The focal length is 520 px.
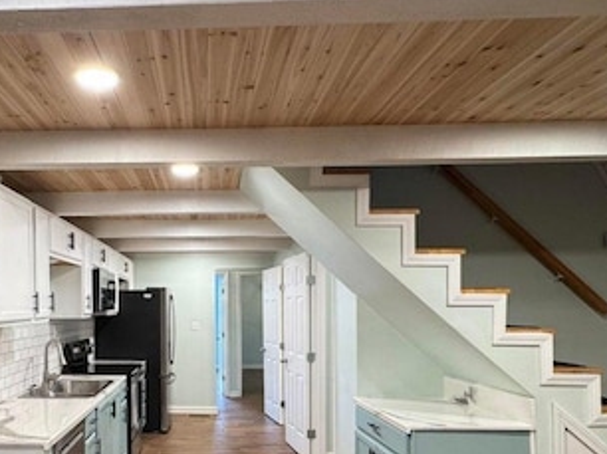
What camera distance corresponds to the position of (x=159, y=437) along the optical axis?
18.7 feet

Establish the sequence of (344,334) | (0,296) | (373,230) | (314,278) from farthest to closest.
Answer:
(314,278) → (344,334) → (373,230) → (0,296)

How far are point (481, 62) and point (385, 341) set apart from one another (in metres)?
2.23

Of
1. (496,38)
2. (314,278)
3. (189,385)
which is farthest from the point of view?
(189,385)

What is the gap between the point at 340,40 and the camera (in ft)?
6.00

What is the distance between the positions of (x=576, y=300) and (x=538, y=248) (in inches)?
21.4

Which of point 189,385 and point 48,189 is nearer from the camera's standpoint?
point 48,189

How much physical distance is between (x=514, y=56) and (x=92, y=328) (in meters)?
4.90

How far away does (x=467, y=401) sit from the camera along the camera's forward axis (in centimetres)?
350

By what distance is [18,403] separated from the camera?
10.3ft

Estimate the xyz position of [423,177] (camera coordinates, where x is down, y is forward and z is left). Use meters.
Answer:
(-0.31, 4.19, -0.79)

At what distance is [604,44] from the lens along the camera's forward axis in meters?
2.07

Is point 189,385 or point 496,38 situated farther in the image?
point 189,385

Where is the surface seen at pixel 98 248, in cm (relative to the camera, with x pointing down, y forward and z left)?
(20, 480, 200)

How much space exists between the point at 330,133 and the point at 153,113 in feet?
2.75

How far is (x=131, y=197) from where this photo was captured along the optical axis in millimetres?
3801

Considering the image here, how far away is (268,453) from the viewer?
5.35 m

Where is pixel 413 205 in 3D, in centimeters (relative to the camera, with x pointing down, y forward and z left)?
(-11, 411, -72)

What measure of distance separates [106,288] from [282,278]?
2068mm

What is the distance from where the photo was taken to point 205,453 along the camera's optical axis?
5.19m

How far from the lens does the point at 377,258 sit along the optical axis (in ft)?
10.0

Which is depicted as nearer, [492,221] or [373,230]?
[373,230]

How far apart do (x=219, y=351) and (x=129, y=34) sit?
7.02 meters
